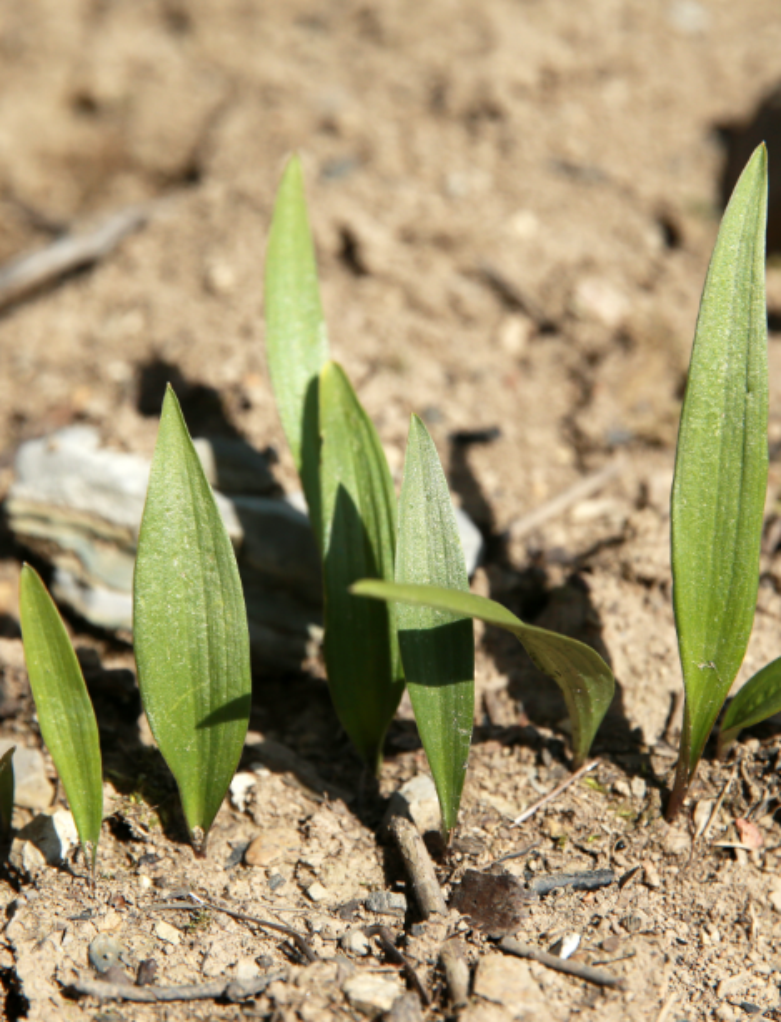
Find the real distance, not the image one, between the dry stick at (174, 992) and the tall green leaf at (723, 470). (Unit: metres) Answer in JSON.
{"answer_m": 0.098}
Depth to the tall green leaf at (723, 470), please. (Unit: metres) Answer in JSON.
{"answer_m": 0.160}
What's the spatial distance between the small green sprout at (64, 708) and the flat stone at (52, 834)? (Unit: metres) Answer in JSON.
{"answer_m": 0.021}
What's the depth of the flat stone at (52, 834) in this frame? (Unit: metres) Answer in JSON.
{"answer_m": 0.170}
